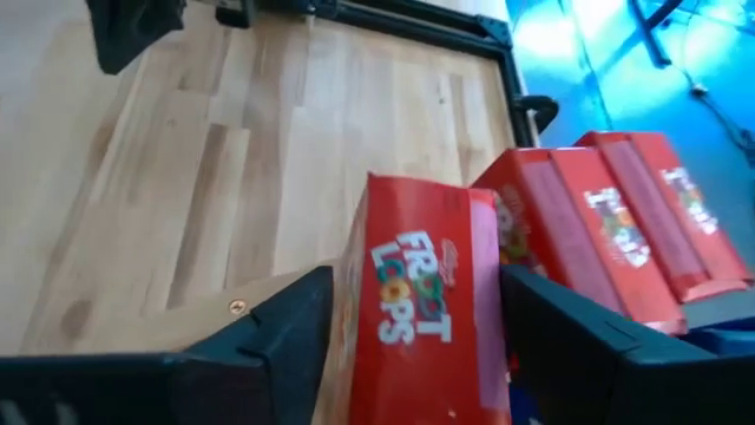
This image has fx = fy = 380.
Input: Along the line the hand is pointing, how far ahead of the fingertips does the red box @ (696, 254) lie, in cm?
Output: 2.4
